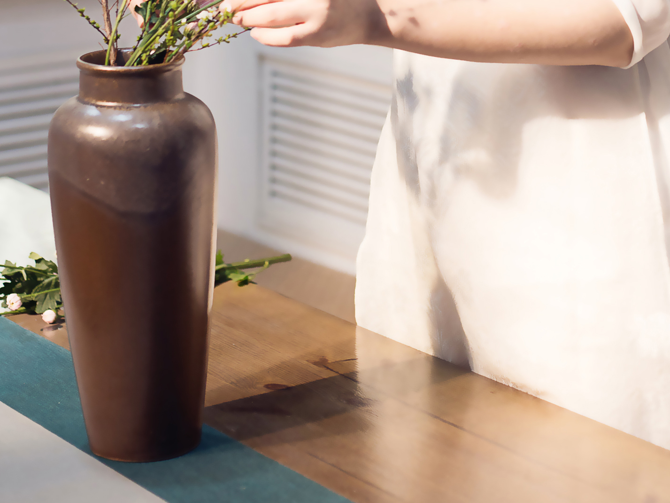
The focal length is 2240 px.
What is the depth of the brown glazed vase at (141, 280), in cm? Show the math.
Opposite edges: (125, 54), (125, 461)
Actual size: about 34.6 cm
Size in the image = 461 - 54 = 407 px
Distance = focal length * actual size / size in the image = 2240 * 34.6 / 407 = 190.4 cm
